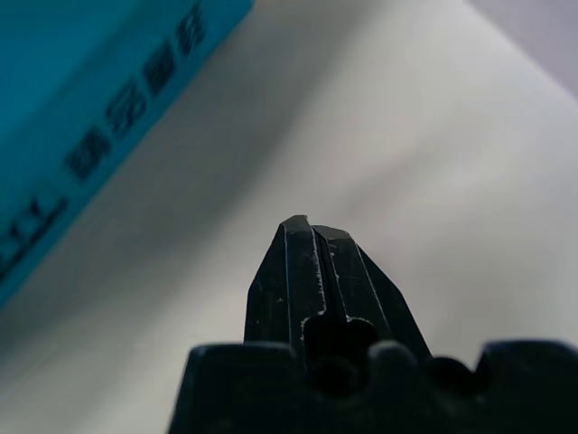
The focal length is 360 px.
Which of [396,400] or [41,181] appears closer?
[396,400]

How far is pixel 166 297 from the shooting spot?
13.5cm

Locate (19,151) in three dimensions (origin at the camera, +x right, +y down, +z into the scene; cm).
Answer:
(-8.0, -2.0, 10.6)

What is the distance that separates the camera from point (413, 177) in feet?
0.517

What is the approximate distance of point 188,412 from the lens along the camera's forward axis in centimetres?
4.7

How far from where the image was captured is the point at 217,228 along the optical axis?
0.145m

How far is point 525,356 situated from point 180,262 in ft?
0.377

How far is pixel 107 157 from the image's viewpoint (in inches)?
5.41

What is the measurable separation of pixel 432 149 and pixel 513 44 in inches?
3.36

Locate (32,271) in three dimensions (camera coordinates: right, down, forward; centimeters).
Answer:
(-9.6, 2.1, 13.4)

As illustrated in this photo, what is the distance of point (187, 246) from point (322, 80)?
3.86 inches

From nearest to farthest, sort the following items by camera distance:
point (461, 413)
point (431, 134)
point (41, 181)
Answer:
point (461, 413)
point (41, 181)
point (431, 134)

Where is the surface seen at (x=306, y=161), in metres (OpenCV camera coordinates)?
(0.010, -0.024, 0.155)

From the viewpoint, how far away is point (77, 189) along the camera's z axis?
13.3cm

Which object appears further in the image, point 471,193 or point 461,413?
point 471,193

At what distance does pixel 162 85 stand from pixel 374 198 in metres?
0.098

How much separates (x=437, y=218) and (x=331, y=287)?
4.04 inches

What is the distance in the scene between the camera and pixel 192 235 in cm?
14.3

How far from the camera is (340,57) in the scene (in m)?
0.172

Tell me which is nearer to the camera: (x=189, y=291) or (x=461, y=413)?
(x=461, y=413)

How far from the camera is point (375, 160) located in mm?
158

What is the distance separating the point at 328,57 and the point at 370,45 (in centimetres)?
2.4

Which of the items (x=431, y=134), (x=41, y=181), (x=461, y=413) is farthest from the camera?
(x=431, y=134)
